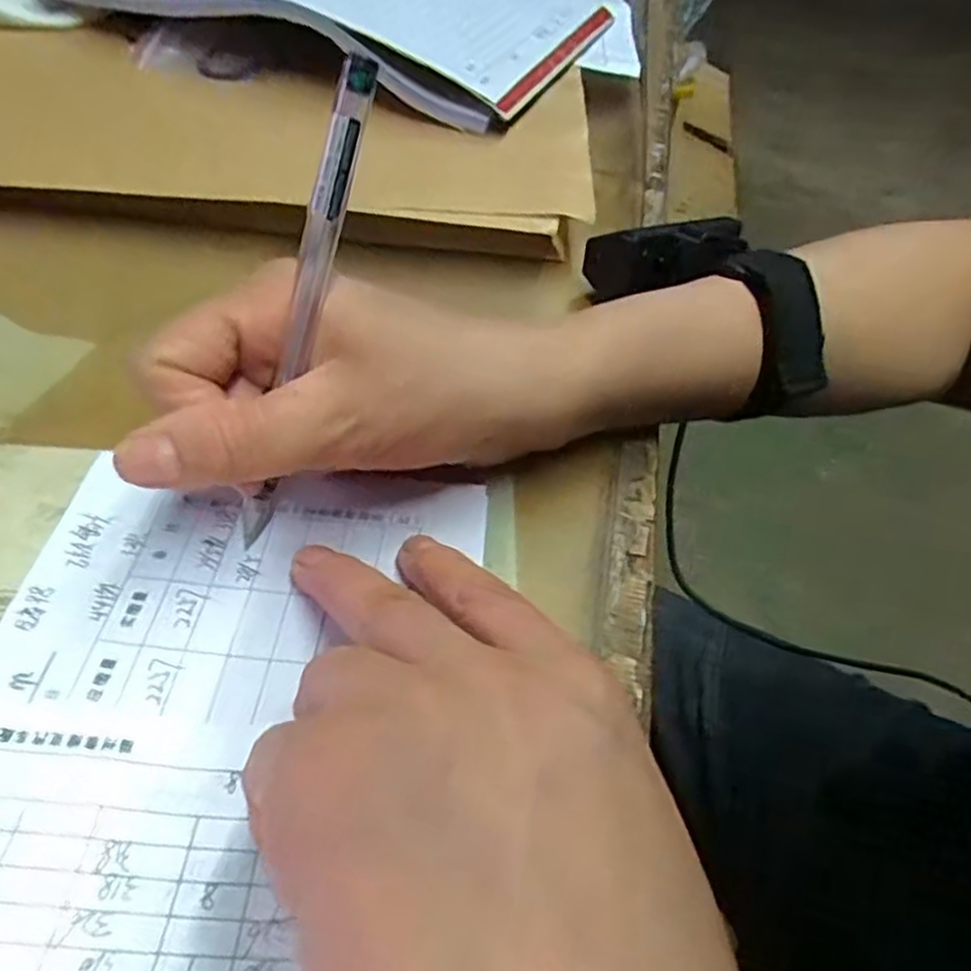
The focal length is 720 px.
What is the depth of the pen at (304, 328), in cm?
19.7
